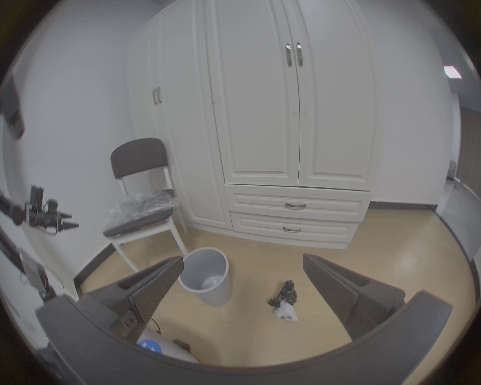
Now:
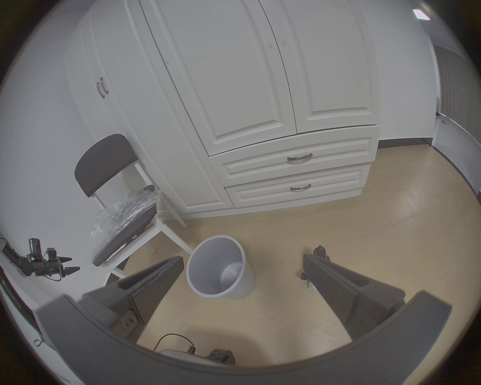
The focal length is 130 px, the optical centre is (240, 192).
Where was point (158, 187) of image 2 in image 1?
[176, 193]
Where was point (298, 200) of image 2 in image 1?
[288, 240]
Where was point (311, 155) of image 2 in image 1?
[305, 205]
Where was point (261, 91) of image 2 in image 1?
[278, 147]
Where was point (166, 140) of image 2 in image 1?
[196, 160]
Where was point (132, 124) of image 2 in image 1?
[172, 137]
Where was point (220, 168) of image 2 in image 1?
[230, 195]
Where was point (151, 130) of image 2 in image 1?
[186, 148]
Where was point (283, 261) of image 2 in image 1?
[259, 286]
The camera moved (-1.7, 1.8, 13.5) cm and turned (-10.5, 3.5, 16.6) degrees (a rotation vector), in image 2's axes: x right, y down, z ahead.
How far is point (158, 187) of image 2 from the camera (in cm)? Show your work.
In image 1: (176, 193)
Lens distortion: too large to triangulate
Estimated depth ≈ 77.7 cm
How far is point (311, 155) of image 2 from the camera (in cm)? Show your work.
In image 1: (305, 205)
Lens distortion: too large to triangulate
Estimated depth ≈ 49.1 cm
